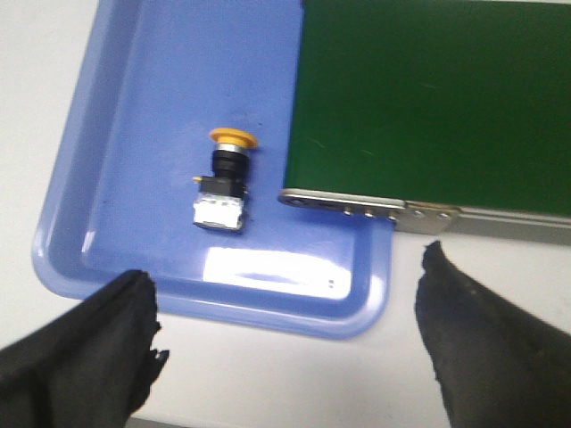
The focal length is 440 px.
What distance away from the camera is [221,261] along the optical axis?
33.8cm

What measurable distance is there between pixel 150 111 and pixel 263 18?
12.9 centimetres

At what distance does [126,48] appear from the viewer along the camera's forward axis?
1.267 ft

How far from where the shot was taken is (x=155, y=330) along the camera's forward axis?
0.109m

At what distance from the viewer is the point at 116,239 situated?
350 millimetres

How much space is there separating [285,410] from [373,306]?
96 mm

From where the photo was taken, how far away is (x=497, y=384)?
0.076 m

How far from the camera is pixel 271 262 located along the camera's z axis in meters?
0.334

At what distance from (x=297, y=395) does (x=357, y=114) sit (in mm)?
196

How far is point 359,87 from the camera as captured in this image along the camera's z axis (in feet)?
0.957

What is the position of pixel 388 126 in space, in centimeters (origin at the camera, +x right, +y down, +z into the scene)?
(6.6, -4.5, 28.2)

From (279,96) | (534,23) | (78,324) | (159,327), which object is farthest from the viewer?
(279,96)

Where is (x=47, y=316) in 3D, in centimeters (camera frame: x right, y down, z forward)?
(-18.1, 9.2, 33.7)

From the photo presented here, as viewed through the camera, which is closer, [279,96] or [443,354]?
[443,354]

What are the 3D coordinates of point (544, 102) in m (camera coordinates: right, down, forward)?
(0.161, -0.059, 0.277)

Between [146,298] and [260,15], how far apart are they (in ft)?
1.127

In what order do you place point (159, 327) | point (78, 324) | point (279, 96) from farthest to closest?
1. point (279, 96)
2. point (159, 327)
3. point (78, 324)

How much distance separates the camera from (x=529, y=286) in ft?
1.043

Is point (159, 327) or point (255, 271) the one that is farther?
point (255, 271)

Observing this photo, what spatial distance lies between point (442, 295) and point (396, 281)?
23.5 cm

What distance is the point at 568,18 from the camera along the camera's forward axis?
293mm

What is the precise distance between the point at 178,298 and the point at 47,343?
0.237m

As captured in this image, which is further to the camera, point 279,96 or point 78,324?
point 279,96
